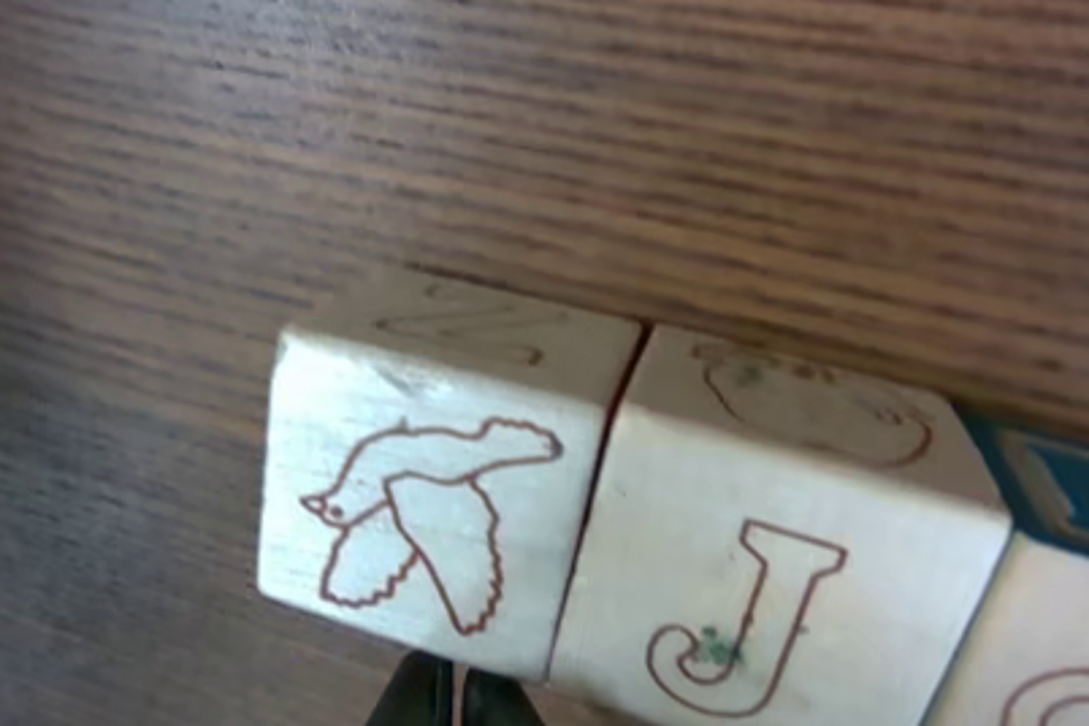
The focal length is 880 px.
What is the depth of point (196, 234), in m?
0.11
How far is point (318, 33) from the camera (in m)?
0.10
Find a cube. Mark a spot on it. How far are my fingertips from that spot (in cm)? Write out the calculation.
Where the fingertips would meet: pixel (453, 691), depth ≈ 9.5 cm
Cube: pixel (797, 535), depth ≈ 6.9 cm
Forward = object depth − fingertip depth = 6.9 − 9.5 = -2.6 cm
Right of the fingertips ≈ 2.7 cm
Down from the fingertips ≈ -2.2 cm
Total distance = √(forward² + right² + down²) = √((-2.6)² + 2.7² + (-2.2)²) = 4.3 cm
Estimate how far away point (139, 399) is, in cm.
12.5
